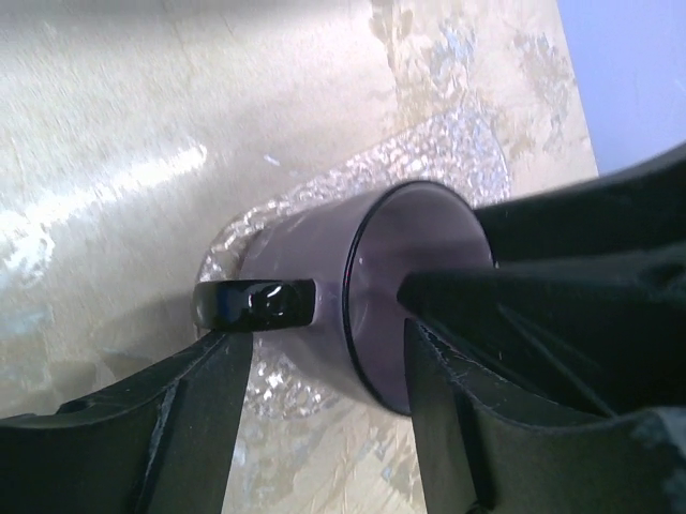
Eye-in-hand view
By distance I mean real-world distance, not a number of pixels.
Determine the distance from point 362,156 to point 256,274. 0.113 m
Not the pixel distance, the real one: how far is point 281,121 from point 523,314? 0.159 m
How much is the distance from point 247,193 to point 605,192? 0.155 m
nearer the camera? point 247,193 or point 523,314 point 523,314
Give the depth of point 605,192 relative to the camera. 0.153 m
If I'm looking through this camera, how far away is point 281,121? 0.222 m
Estimate how far from the lens point 362,156 is. 0.258 m
how far past point 584,277 is point 256,274, depth-wise 0.075 m
